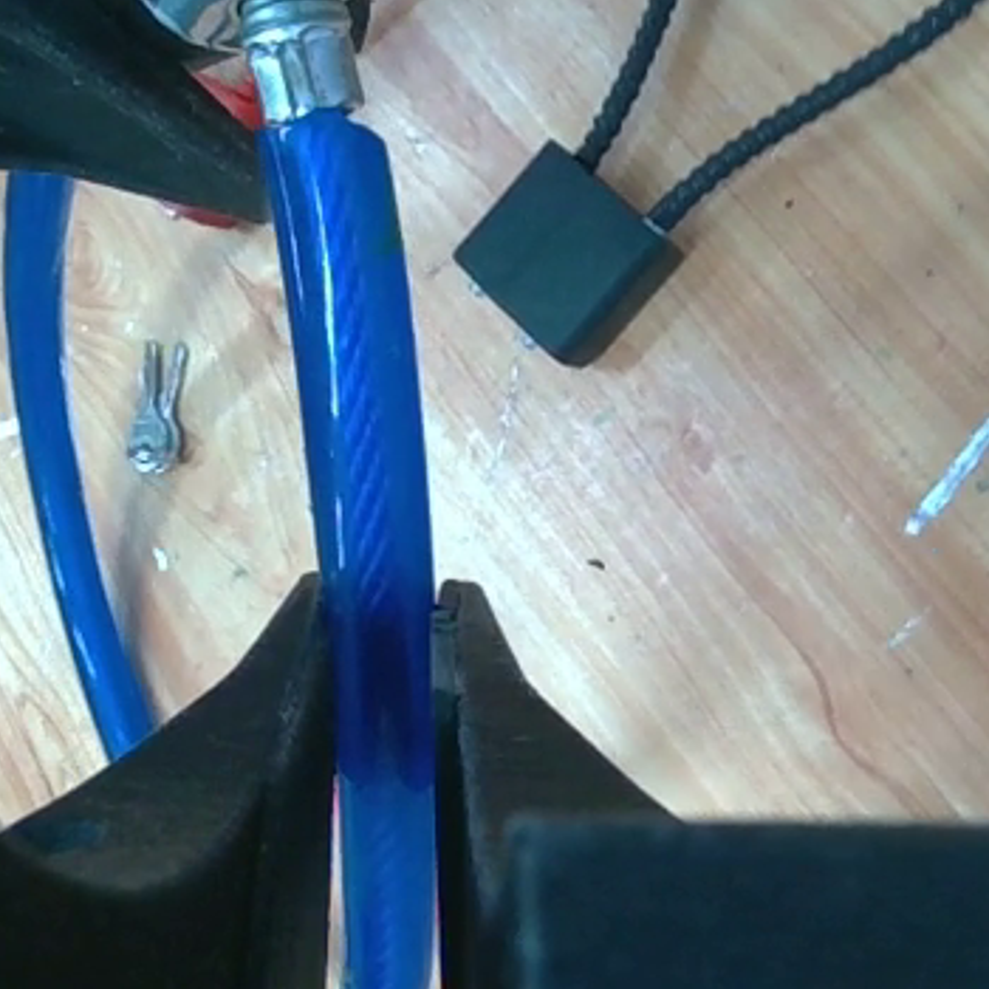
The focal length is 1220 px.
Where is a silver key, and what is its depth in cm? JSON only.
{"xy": [154, 442], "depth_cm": 30.4}
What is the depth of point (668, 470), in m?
0.241
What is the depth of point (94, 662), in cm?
29.3
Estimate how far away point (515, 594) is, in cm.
25.6
